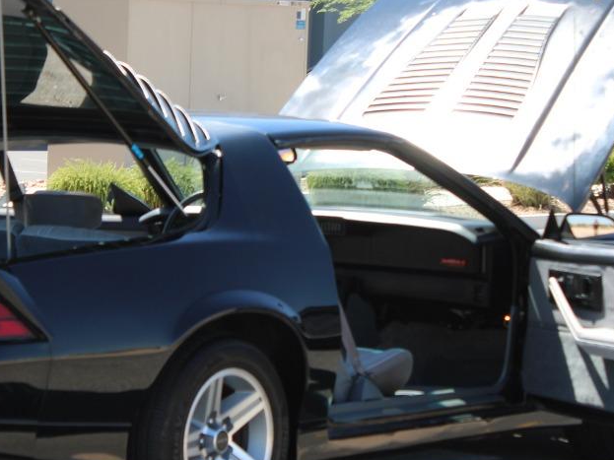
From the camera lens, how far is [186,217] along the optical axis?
5434 millimetres

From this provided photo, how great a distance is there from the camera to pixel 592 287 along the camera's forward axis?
5.84m

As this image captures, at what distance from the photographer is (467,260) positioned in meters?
6.37

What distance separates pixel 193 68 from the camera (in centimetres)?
1884

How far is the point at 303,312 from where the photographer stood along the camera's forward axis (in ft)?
17.5

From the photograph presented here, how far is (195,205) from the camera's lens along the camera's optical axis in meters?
5.83

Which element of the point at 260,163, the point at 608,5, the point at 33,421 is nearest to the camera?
the point at 33,421

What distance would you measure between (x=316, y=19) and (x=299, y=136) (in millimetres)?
35708

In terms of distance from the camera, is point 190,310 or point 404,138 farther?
point 404,138

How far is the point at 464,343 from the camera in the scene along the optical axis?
6.46m

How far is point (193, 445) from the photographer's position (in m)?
4.98

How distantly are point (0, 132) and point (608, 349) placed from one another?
2.45 m

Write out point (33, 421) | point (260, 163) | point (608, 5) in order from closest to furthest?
point (33, 421), point (260, 163), point (608, 5)

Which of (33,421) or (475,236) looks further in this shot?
(475,236)

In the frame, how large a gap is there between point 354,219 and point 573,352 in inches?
47.9

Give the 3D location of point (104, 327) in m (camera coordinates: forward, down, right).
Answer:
(4.78, 0.30, -0.61)

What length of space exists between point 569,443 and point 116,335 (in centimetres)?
281

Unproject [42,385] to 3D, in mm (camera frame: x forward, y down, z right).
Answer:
(4648, 463, -783)

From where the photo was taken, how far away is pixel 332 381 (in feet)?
17.8

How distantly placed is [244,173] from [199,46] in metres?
13.6

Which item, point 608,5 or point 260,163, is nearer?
point 260,163

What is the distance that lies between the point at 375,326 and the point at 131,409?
2.04 metres

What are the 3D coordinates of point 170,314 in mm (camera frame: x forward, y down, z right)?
(4912, 265, -423)
